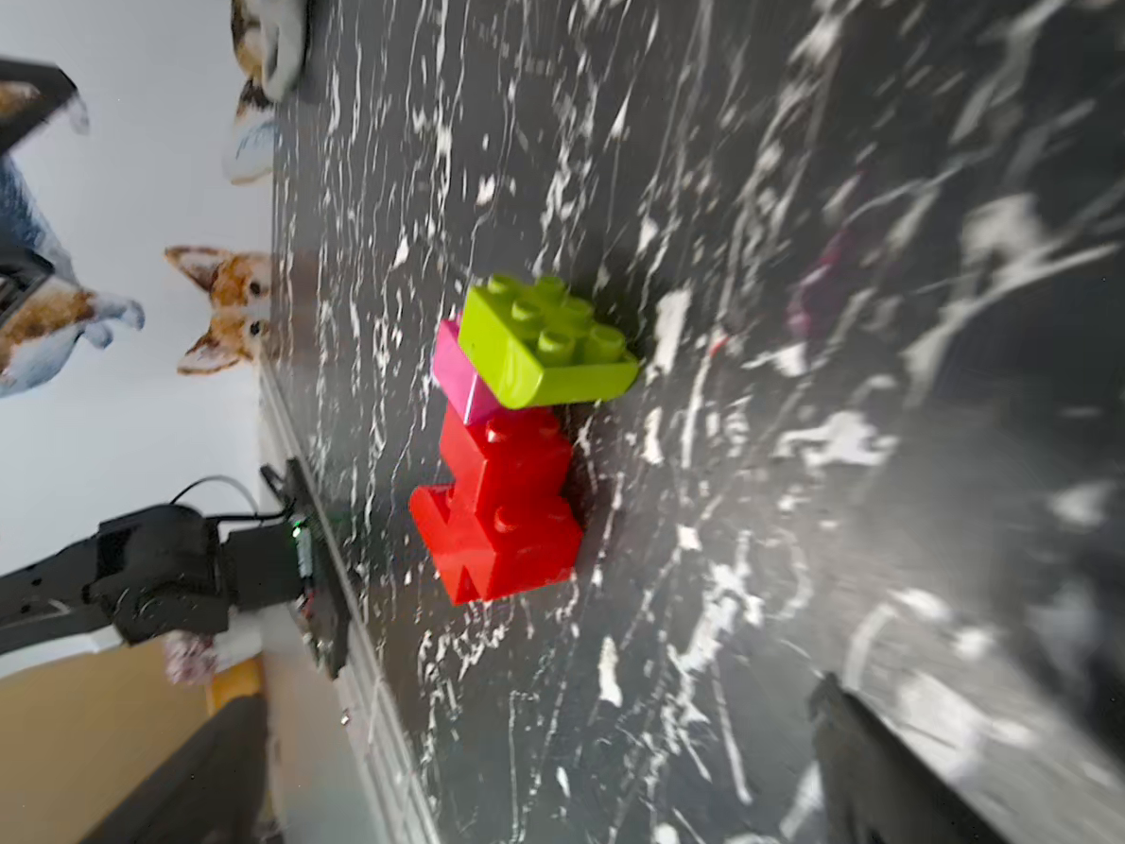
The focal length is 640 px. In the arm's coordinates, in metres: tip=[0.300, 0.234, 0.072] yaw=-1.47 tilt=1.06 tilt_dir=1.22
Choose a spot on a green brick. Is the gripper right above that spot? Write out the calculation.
Green brick: pixel (541, 350)
Going straight down, the gripper lands at: (819, 625)
Error right in the image ≈ -0.061 m
Error up in the image ≈ 0.050 m
Image right, in the arm's axes = (cos(yaw), sin(yaw)) = (cos(-1.47), sin(-1.47)) = (0.101, -0.995)
Image up, in the arm's axes = (-sin(yaw), cos(yaw)) = (0.995, 0.101)
Move = error right × image right + error up × image up = -0.061 × (0.101, -0.995) + 0.050 × (0.995, 0.101) = (0.044, 0.066) m
New position = tip + move = (0.300, 0.234) + (0.044, 0.066) = (0.344, 0.300) m
Length of the move = √(0.044² + 0.066²) = 0.079 m
Lined up (within 0.02 m)? 0.079 ≥ 0.02, so no
